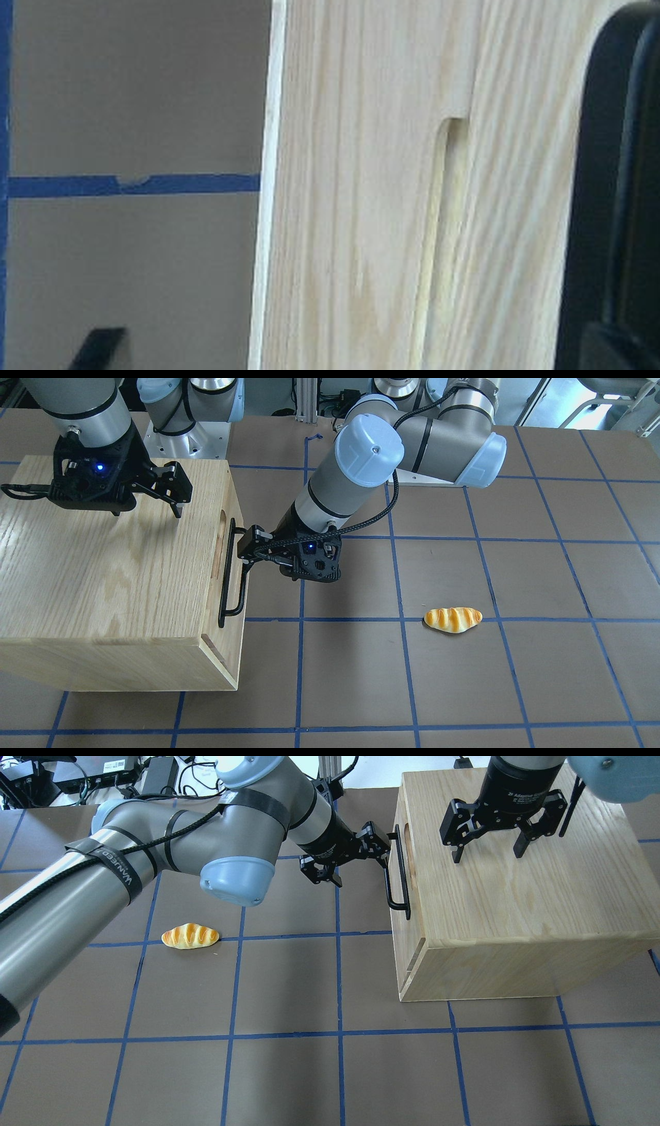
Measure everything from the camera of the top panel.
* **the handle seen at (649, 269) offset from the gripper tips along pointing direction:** 0.7 cm
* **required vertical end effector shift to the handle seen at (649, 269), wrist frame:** Up: 1.6 cm
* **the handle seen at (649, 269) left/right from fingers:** Right: 6.4 cm
